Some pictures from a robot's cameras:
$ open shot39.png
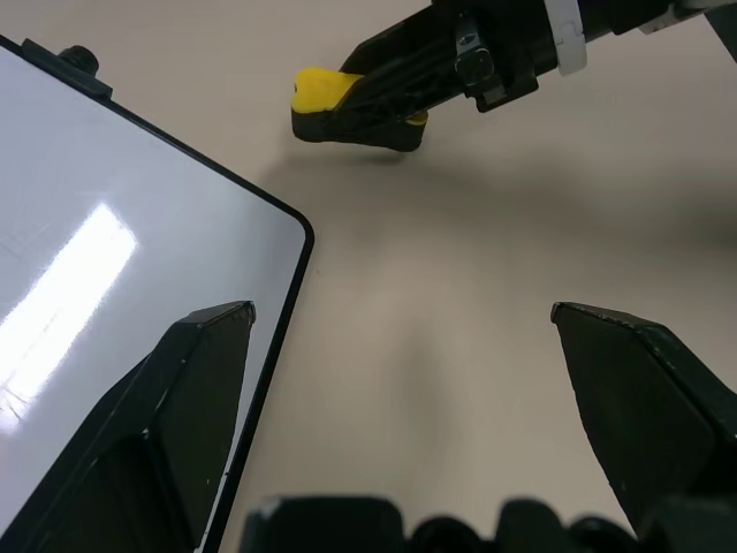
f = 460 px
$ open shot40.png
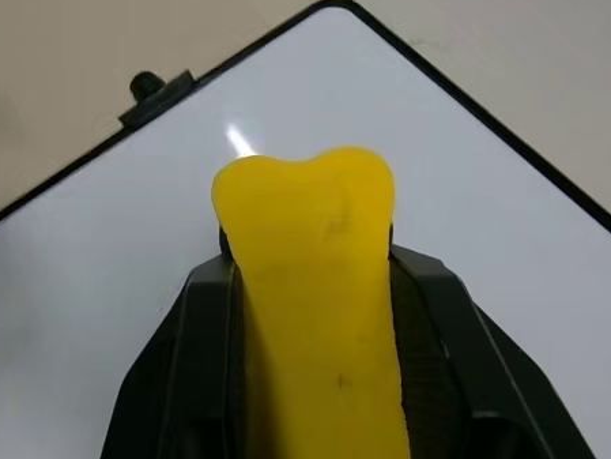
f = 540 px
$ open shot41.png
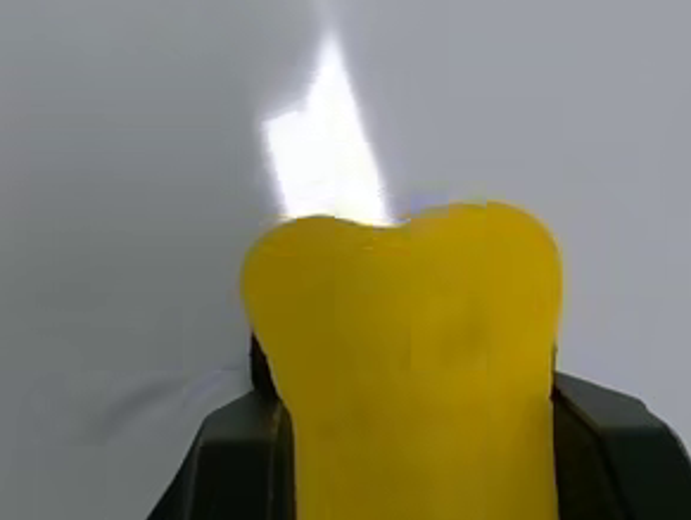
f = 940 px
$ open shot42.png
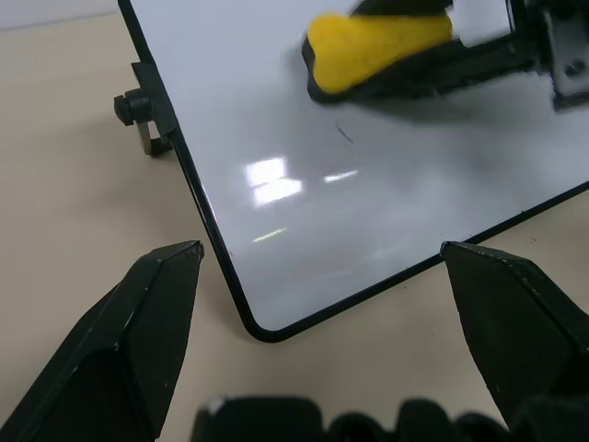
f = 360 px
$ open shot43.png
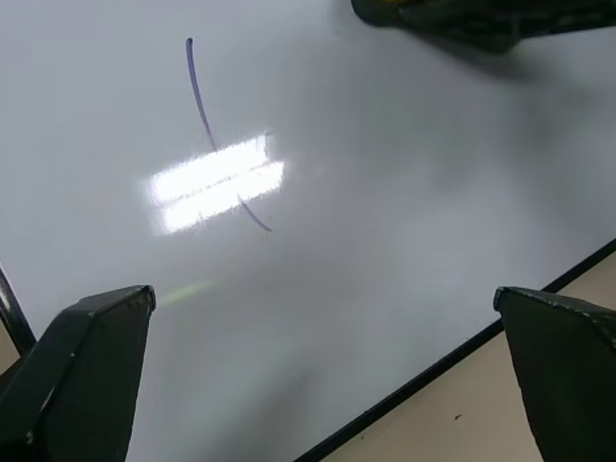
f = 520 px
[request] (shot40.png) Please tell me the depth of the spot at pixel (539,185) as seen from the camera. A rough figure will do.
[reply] ~168 mm
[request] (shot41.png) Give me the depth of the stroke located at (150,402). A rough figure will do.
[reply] ~111 mm
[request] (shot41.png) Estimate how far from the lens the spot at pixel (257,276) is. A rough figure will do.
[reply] ~98 mm
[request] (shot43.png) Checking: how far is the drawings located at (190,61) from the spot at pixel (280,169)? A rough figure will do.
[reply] ~44 mm
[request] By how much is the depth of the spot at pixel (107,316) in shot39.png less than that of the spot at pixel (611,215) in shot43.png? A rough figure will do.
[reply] 86 mm
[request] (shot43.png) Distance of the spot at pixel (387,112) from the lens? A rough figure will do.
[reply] ~191 mm
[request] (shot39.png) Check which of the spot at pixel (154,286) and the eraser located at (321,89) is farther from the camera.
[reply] the eraser located at (321,89)
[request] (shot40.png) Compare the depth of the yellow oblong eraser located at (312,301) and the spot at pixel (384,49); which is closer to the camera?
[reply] the yellow oblong eraser located at (312,301)
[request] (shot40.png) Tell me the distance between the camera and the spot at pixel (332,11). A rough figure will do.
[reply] ~211 mm
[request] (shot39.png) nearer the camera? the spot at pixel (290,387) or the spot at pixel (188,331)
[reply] the spot at pixel (188,331)
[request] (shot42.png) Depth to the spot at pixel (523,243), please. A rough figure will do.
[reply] ~190 mm
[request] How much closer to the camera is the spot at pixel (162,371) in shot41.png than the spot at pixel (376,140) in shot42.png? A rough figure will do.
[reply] 64 mm
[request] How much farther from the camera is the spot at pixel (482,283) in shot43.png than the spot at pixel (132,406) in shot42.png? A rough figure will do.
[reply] 132 mm
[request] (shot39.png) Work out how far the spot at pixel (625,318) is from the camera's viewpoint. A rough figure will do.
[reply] ~81 mm
